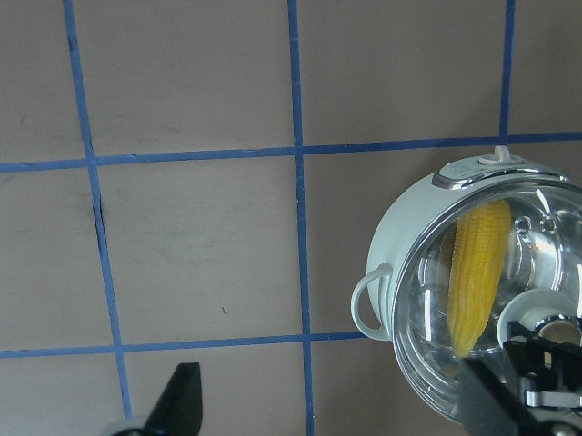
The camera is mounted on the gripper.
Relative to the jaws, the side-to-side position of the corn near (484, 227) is 18 cm right.
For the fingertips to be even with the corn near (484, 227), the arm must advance 26 cm.
